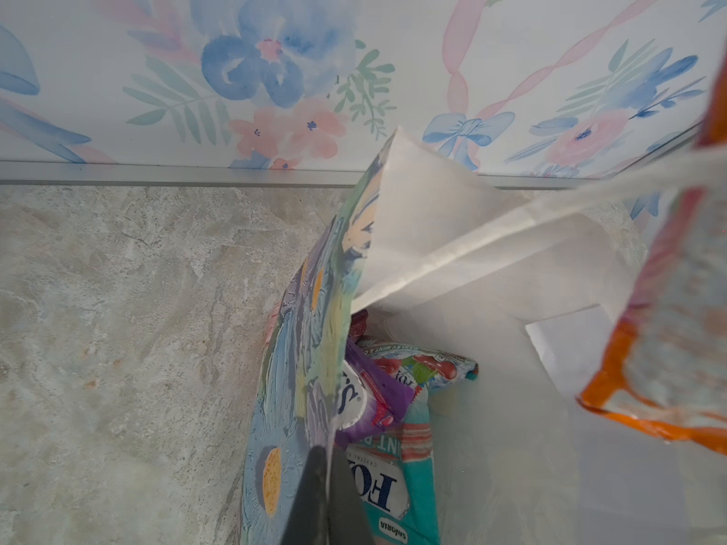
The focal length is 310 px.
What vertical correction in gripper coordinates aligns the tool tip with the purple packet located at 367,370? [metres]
0.055 metres down
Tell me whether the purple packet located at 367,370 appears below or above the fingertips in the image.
above
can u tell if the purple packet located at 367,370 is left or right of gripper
right
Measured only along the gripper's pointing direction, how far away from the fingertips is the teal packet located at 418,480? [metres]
0.069 metres
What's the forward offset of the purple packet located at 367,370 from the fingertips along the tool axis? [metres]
0.102 metres
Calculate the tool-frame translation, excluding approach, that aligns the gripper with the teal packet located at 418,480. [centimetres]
6.0 centimetres to the right, then 11.5 centimetres down
